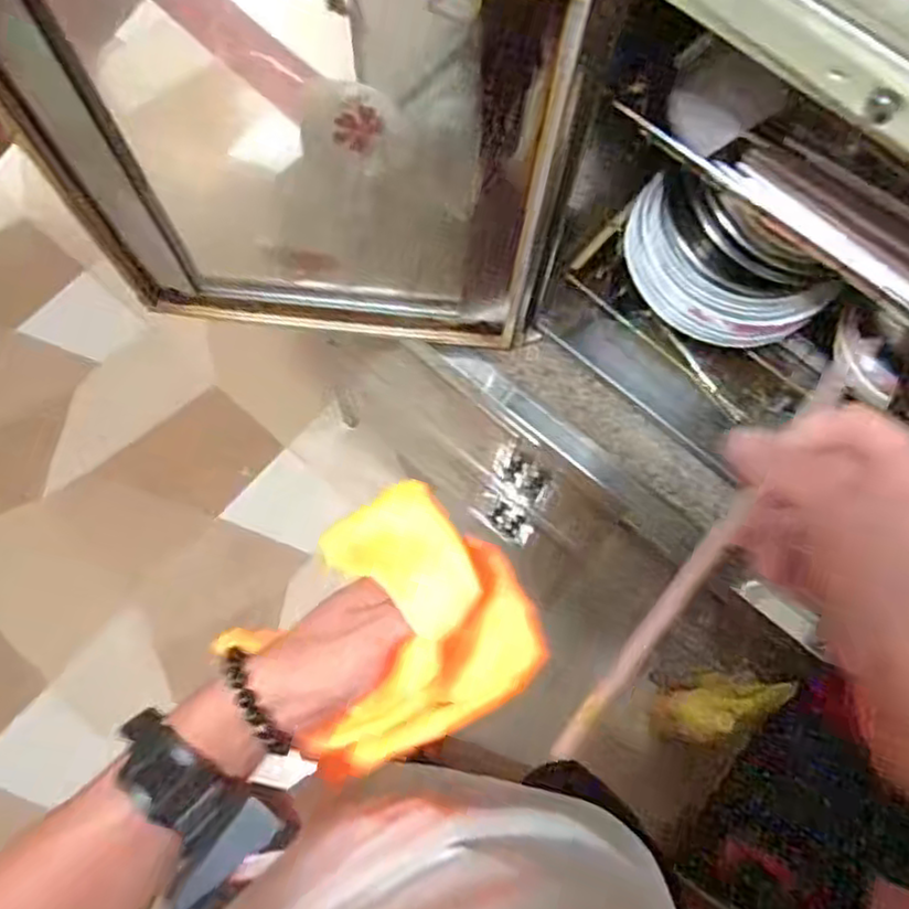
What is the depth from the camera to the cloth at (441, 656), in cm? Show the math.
Edge pixels: (402, 480), (402, 756)
Actual size parallel to the image plane ≈ 16.1 cm
Size in the image = 756 − 480 = 276 px
Focal length ≈ 750 px
Distance = focal length × actual size ÷ size in the image = 750 × 16.1 ÷ 276 = 43.8 cm
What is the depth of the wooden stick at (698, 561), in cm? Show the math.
Edge pixels: (846, 365), (556, 760)
Actual size parallel to the image plane ≈ 23.4 cm
Size in the image = √((846 − 556)² + (760 − 365)²) = 490 px
Distance = focal length × actual size ÷ size in the image = 750 × 23.4 ÷ 490 = 35.8 cm
